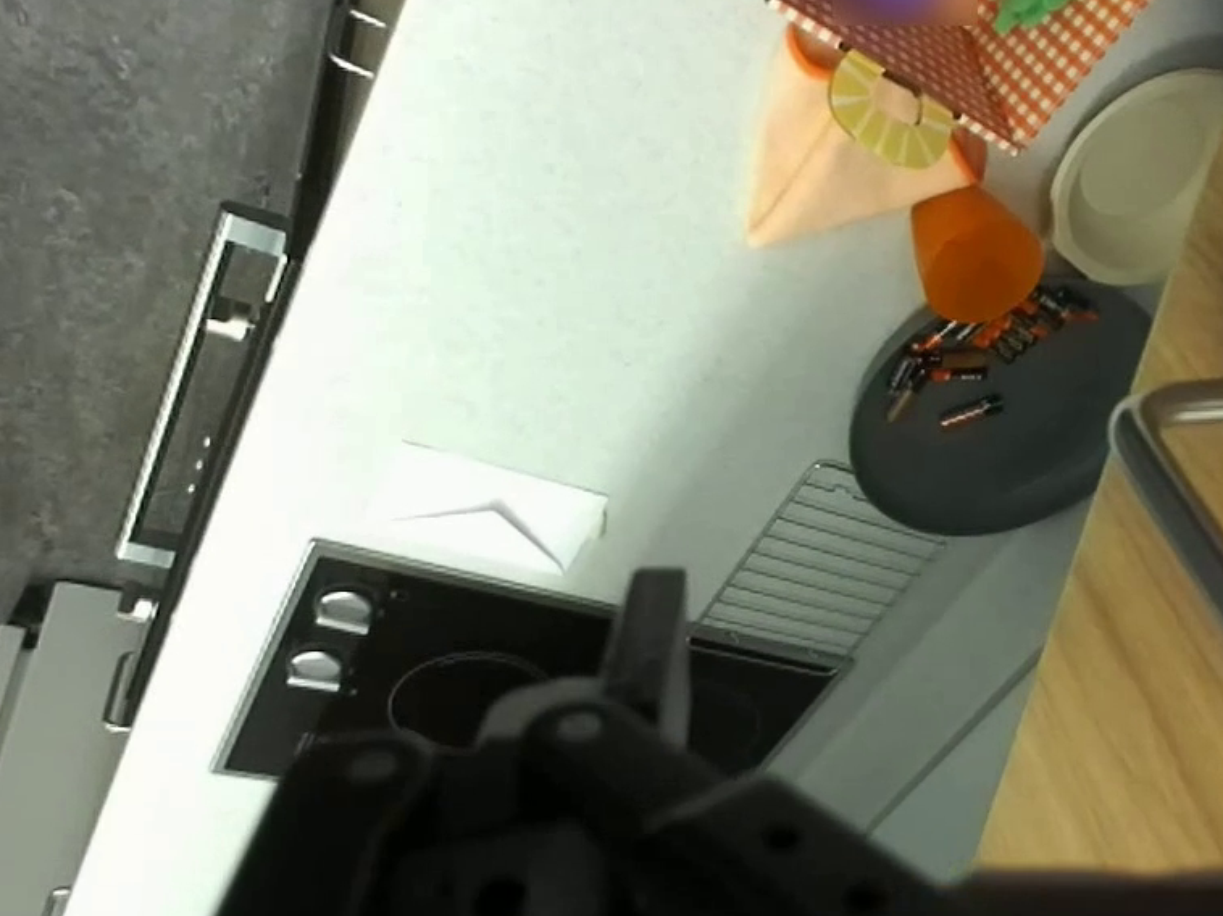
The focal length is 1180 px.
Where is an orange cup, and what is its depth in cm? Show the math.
Pixel: (975, 244)
Edges: (960, 189), (996, 316)
Size in the image = sqrt((996 - 960)^2 + (316 - 189)^2) = 132 px
Physical size: about 8.7 cm
Depth = focal length * physical size / size in the image = 1180 * 8.7 / 132 = 77.8 cm
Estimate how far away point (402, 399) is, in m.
0.834
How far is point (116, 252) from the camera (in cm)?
164.7
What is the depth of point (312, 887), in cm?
9.3
